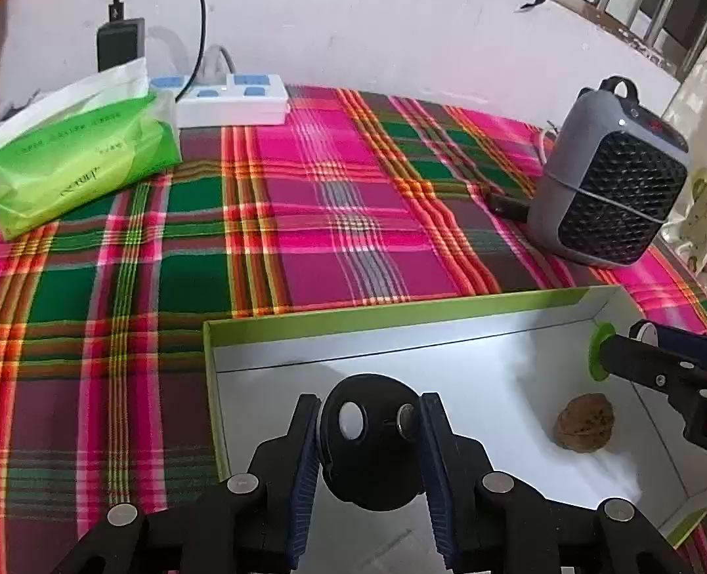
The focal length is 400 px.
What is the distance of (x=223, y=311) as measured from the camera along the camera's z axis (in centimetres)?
18.5

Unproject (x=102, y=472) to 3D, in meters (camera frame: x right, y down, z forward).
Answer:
(-0.097, 0.070, 0.122)

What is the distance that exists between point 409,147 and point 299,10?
21.8cm

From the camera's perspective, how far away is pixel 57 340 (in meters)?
0.15

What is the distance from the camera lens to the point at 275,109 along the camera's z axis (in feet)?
1.06

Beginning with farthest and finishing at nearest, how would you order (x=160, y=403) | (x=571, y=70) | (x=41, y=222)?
(x=571, y=70), (x=41, y=222), (x=160, y=403)

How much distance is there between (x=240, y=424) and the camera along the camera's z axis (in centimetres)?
14.9

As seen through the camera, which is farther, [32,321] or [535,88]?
[535,88]

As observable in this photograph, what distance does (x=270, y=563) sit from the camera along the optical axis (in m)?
0.06

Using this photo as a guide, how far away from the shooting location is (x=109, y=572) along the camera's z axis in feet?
0.15

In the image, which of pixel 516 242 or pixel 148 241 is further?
pixel 516 242

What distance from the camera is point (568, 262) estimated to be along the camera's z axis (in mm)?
284

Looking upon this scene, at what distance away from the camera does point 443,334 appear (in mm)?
190

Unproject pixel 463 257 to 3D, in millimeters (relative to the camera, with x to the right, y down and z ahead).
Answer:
(71, -20, 256)

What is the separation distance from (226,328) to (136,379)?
0.171ft

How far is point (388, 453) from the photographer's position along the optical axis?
10.3 centimetres

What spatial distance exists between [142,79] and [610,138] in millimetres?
313

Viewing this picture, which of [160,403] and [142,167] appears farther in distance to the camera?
[142,167]

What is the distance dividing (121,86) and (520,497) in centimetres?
29.6

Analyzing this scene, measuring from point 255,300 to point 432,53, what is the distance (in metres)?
0.42

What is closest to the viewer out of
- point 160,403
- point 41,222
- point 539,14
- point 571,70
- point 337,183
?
point 160,403

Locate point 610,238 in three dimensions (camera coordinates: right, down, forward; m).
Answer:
(0.191, -0.038, 0.256)

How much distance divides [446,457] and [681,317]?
343 mm
